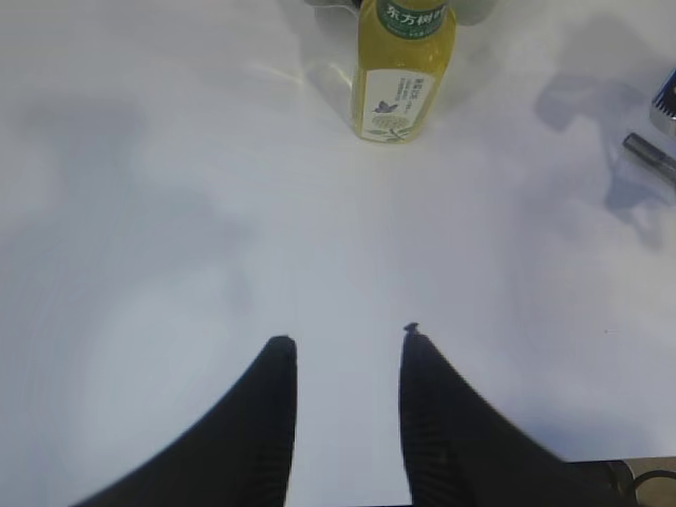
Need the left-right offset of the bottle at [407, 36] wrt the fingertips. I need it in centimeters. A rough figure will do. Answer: 4cm right.
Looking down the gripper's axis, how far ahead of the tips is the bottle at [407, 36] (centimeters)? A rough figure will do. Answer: Approximately 23cm.
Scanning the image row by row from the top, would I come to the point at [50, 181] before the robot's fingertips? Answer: Yes.
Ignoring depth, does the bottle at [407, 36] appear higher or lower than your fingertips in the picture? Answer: Higher.
